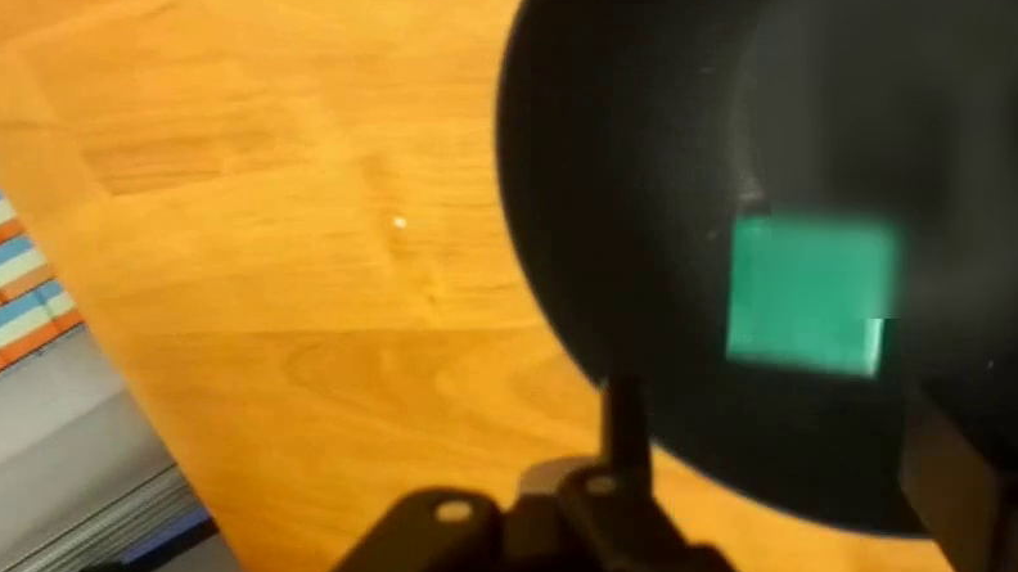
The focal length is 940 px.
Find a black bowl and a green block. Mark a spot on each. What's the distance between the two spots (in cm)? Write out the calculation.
Black bowl: pixel (976, 66), depth ≈ 23.6 cm
Green block: pixel (815, 262), depth ≈ 28.0 cm
Offset in the image plane ≈ 5.4 cm
Depth offset = 28.0 - 23.6 = 4.4 cm
Distance = √(offset in the image plane² + depth offset²) = √(5.4² + 4.4²) = 7.0 cm
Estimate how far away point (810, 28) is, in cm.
25.1
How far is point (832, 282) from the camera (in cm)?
28.1
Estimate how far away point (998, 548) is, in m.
0.131
